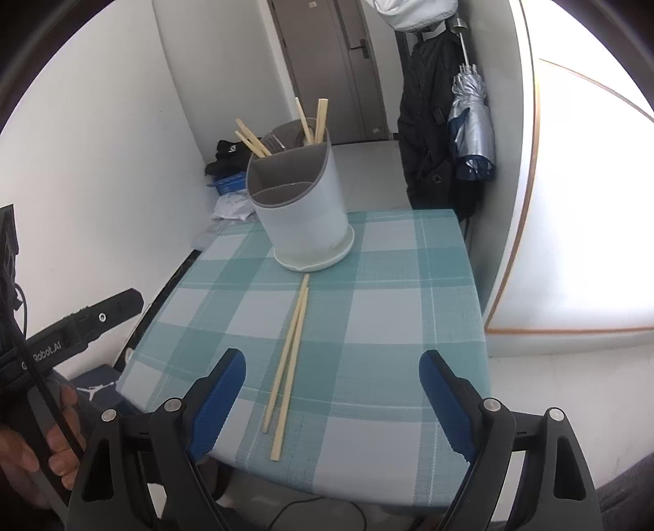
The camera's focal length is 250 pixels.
[INFO] sensor-to-surface at <510, 364> distance: 55.1 cm
[INFO] the surface at <408, 241> camera range: 32.9 cm
[INFO] lens-to-white-and-grey utensil holder at <304, 213> distance: 26.4 cm
[INFO] distance camera to the surface at <384, 312>: 25.3 cm
[INFO] nearest to cam (the surface at <445, 449>|the surface at <237, 205>): the surface at <445, 449>
[INFO] direct distance the surface at <310, 229>–the white-and-grey utensil holder at <304, 213>: 2.3 cm
[INFO] nearer to lens (the surface at <310, 229> / the surface at <293, 376>): the surface at <293, 376>
